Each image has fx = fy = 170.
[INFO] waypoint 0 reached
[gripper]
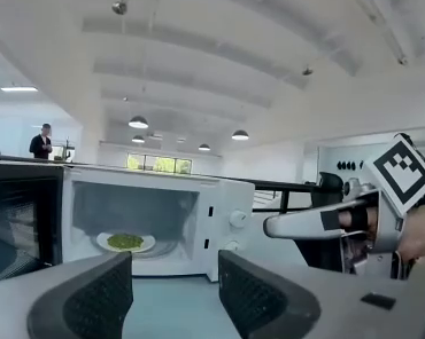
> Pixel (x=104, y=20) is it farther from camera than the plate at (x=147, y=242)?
yes
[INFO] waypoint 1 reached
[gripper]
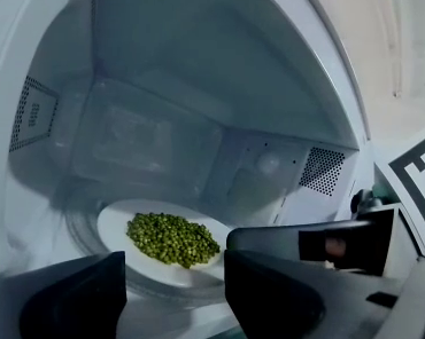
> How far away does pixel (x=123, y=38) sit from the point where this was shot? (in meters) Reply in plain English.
Pixel (x=123, y=38) lies at roughly 0.1 m from the camera.
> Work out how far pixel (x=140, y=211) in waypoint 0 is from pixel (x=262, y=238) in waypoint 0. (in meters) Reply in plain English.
The vector from pixel (x=140, y=211) in waypoint 0 to pixel (x=262, y=238) in waypoint 0 has a length of 0.6 m.
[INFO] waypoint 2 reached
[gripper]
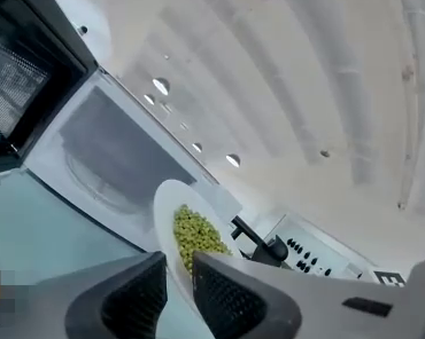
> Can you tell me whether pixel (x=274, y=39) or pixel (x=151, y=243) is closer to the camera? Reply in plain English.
Between pixel (x=274, y=39) and pixel (x=151, y=243), the one that comes first in depth is pixel (x=151, y=243).
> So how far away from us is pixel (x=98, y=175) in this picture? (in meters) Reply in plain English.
The estimated depth of pixel (x=98, y=175) from the camera is 0.4 m.
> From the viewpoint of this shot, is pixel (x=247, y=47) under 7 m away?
yes
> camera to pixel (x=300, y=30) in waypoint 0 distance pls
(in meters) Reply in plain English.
Pixel (x=300, y=30) in waypoint 0 appears at a camera distance of 2.6 m.
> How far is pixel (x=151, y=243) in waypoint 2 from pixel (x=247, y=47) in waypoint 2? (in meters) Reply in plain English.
A straight line from pixel (x=151, y=243) in waypoint 2 to pixel (x=247, y=47) in waypoint 2 would be 4.0 m long.
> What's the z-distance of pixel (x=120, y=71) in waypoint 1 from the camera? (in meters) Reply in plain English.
From the lens, pixel (x=120, y=71) in waypoint 1 is about 0.2 m away.
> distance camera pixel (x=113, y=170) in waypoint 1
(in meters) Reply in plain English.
Relative to the camera, pixel (x=113, y=170) in waypoint 1 sits at a depth of 0.3 m.
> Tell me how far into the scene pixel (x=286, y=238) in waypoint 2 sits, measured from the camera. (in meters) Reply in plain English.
The range from the camera to pixel (x=286, y=238) in waypoint 2 is 5.7 m.
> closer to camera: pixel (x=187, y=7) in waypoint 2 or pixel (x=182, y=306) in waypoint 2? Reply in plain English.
In the depth comparison of pixel (x=187, y=7) in waypoint 2 and pixel (x=182, y=306) in waypoint 2, the closer one is pixel (x=182, y=306) in waypoint 2.
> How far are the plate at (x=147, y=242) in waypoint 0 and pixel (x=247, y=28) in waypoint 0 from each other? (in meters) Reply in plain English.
The real-world distance between the plate at (x=147, y=242) in waypoint 0 and pixel (x=247, y=28) in waypoint 0 is approximately 3.8 m.
